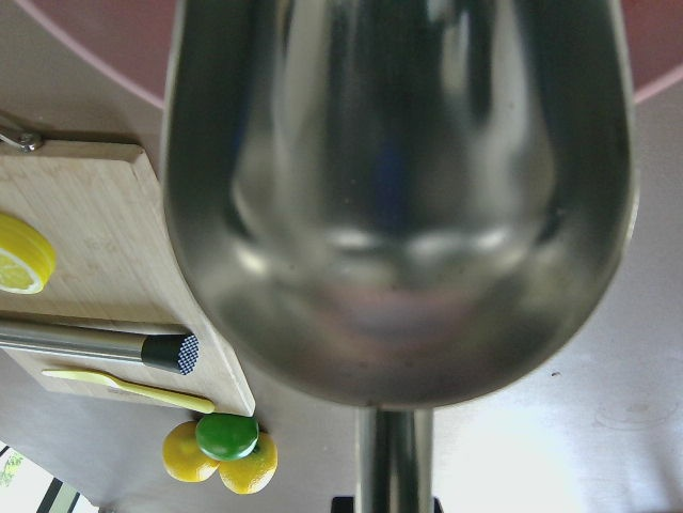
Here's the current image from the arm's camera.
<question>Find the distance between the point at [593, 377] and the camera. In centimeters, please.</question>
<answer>It's about 38.7 cm away.</answer>
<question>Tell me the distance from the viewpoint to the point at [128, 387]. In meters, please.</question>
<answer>I'd estimate 0.486 m.</answer>
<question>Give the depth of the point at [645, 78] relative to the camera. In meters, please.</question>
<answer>0.123 m, roughly.</answer>
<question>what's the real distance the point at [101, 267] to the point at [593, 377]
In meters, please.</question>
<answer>That's roughly 0.379 m.</answer>
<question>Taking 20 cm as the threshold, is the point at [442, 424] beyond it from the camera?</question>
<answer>Yes</answer>
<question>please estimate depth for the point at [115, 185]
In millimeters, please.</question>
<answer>Somewhere near 283 mm.</answer>
